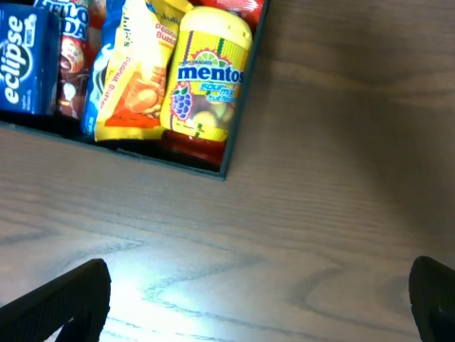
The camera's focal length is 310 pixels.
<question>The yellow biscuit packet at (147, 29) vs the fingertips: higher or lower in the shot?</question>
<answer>higher</answer>
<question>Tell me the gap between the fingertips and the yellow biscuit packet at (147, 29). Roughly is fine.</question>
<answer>~196 mm</answer>
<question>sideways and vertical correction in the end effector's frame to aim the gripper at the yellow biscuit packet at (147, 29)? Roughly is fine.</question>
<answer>77 mm left, 71 mm up</answer>
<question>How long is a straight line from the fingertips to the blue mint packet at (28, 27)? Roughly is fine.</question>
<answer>~253 mm</answer>
